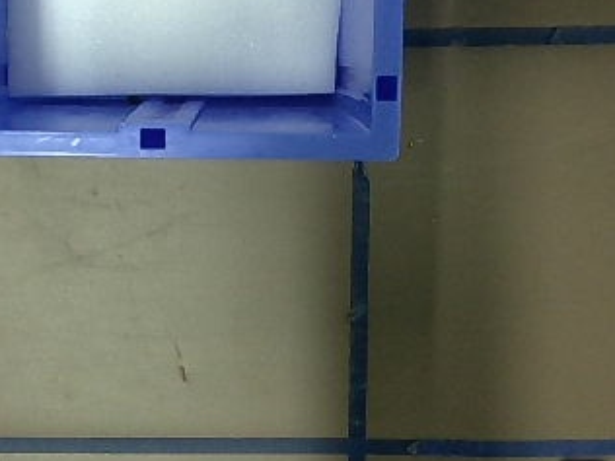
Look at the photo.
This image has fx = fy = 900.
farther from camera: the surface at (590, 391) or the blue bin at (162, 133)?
In this photo, of the surface at (590, 391) and the blue bin at (162, 133), the more distant one is the surface at (590, 391).
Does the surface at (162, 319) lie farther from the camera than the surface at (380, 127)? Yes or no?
Yes
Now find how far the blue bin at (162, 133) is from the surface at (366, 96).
Going straight from the surface at (366, 96) to the blue bin at (162, 133) covers 8.9 centimetres.
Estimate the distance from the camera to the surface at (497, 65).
Measured from the camera, the surface at (497, 65) is 49.9 centimetres away.
